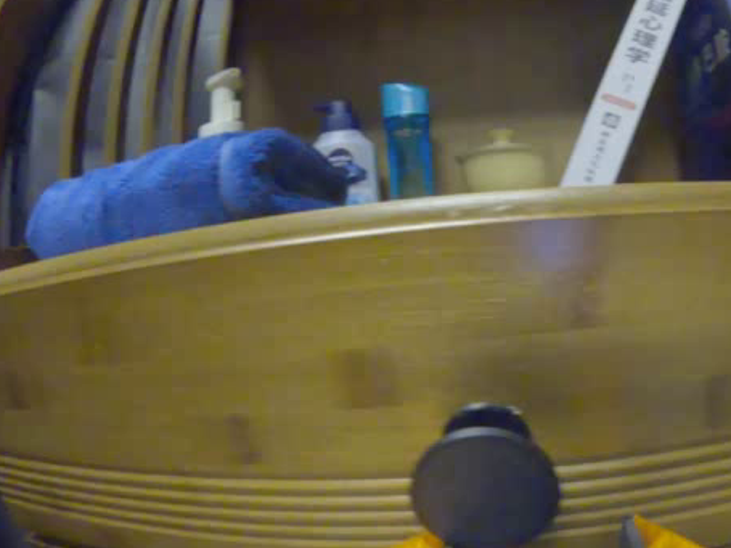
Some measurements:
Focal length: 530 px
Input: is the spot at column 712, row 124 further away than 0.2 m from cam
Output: Yep.
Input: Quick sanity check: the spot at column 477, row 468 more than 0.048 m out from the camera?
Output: Yep.
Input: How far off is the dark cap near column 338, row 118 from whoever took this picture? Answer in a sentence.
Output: The dark cap near column 338, row 118 appears at a camera distance of 0.474 m.
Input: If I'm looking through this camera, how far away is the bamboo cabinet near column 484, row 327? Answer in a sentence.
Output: Looking through the camera, the bamboo cabinet near column 484, row 327 is about 0.147 m away.
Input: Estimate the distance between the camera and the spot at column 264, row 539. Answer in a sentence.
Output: The spot at column 264, row 539 has a depth from the camera of 0.168 m.
